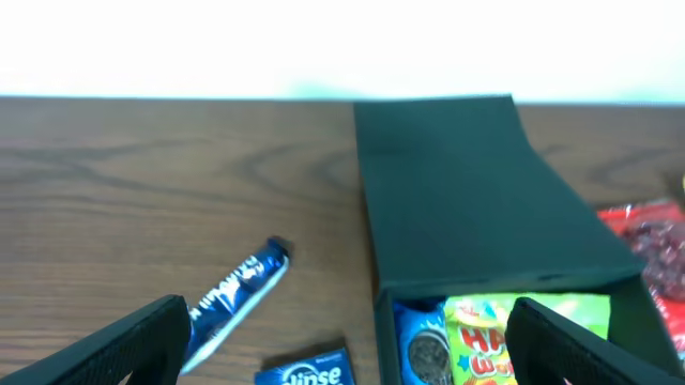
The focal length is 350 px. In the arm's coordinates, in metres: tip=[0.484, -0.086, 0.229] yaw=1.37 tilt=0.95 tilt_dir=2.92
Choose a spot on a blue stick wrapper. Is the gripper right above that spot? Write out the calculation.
Blue stick wrapper: at (238, 289)
Where the gripper would land: (336, 356)
Offset right in the image ≈ -0.087 m
Offset up in the image ≈ 0.053 m
Image right, in the arm's axes = (cos(yaw), sin(yaw)) = (cos(1.37), sin(1.37)) = (0.199, 0.980)
Image up, in the arm's axes = (-sin(yaw), cos(yaw)) = (-0.980, 0.199)
Move = offset right · image right + offset up · image up = -0.087 · (0.199, 0.980) + 0.053 · (-0.980, 0.199) = (-0.069, -0.075) m
New position = tip + move = (0.484, -0.086) + (-0.069, -0.075) = (0.415, -0.161) m
Length of the move = √((-0.069)² + (-0.075)²) = 0.102 m
Lined up (within 0.02 m)? 0.102 ≥ 0.02, so no
